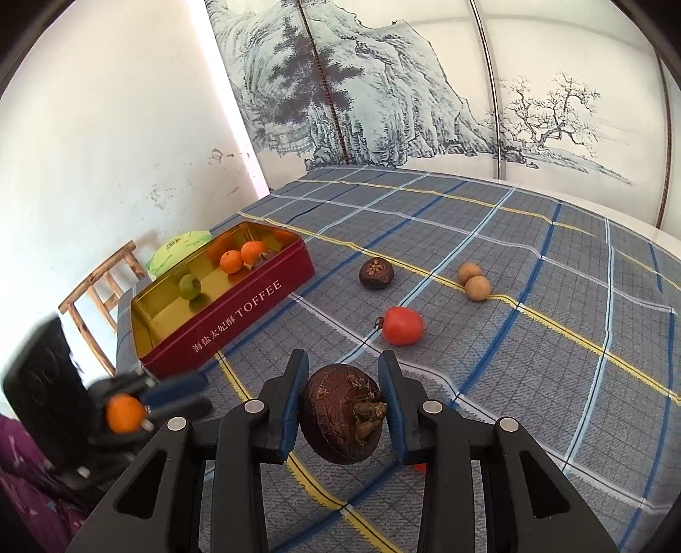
1. From this vantage point, how far off is point (211, 369) (inches)? Tell me briefly.
9.5 inches from the camera.
2. Is the camera closer to point (472, 247) than to point (296, 360)? Return a boolean.
False
3. camera distance: point (459, 328) less than point (387, 81)? Return a boolean.
True
4. How far does point (387, 81) sit from point (472, 247) (inches)? Tell me briefly.
The distance is about 23.0 inches.
5. For this image, determine the depth of point (268, 78). Use inches. Tell me briefly.
Maybe 28.3 inches.
6. If I'm looking through this camera, how far away is point (316, 398) (inches)? Tell me briefly.
Roughly 3.5 inches from the viewpoint.
